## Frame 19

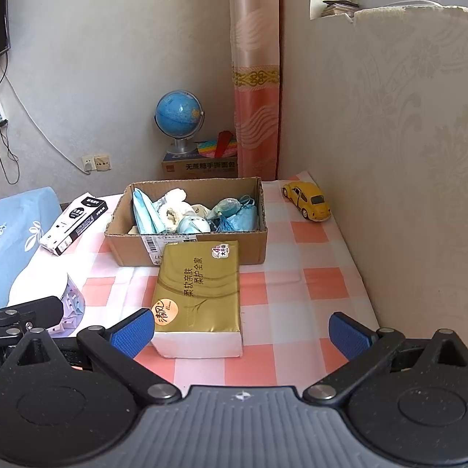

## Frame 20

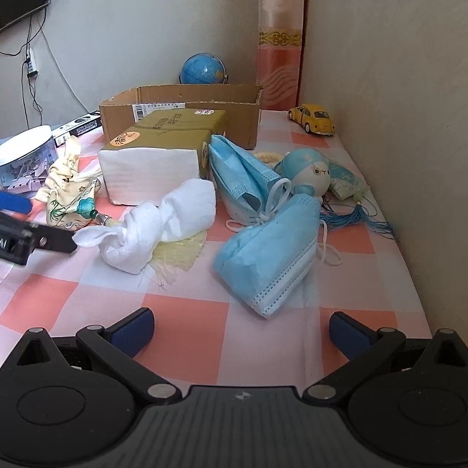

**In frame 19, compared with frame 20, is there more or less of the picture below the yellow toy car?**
Less.

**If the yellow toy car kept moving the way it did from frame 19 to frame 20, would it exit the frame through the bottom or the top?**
The top.

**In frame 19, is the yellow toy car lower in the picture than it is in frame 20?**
Yes.

